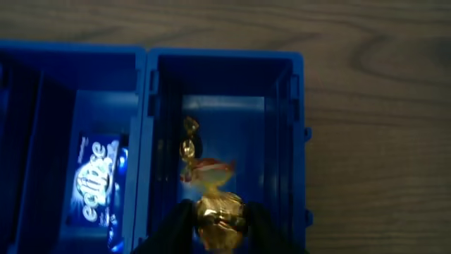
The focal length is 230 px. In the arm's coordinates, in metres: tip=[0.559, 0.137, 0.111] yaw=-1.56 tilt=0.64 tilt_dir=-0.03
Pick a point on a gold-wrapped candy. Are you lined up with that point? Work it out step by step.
Gold-wrapped candy: pixel (220, 211)
Spot straight below the gripper: (225, 200)
Error right in the picture ~ -0.002 m
Error up in the picture ~ -0.002 m
Picture right, in the arm's axes = (cos(yaw), sin(yaw)) = (cos(-1.56), sin(-1.56)) = (0.011, -1.000)
Picture up, in the arm's axes = (-sin(yaw), cos(yaw)) = (1.000, 0.011)
Move = error right * picture right + error up * picture up = -0.002 * (0.011, -1.000) + (-0.002) * (1.000, 0.011) = (-0.002, 0.002) m
Target = tip + move = (0.559, 0.137) + (-0.002, 0.002) = (0.557, 0.139) m
Length of the move = sqrt((-0.002)**2 + 0.002**2) = 0.003 m
Lined up (within 0.02 m)? 0.003 < 0.02, so yes
